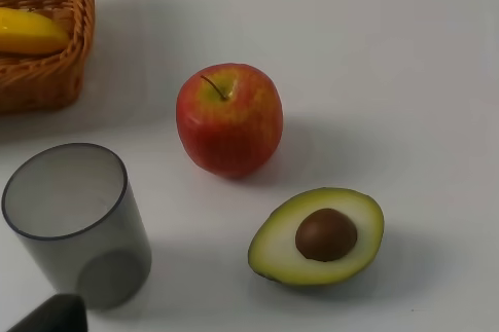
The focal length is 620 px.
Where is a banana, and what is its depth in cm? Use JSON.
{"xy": [4, 32], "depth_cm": 55.5}
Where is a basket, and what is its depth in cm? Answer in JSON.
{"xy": [50, 78], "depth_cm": 50.5}
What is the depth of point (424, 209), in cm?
46.4
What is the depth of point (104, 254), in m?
0.366
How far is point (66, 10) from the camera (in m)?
0.625
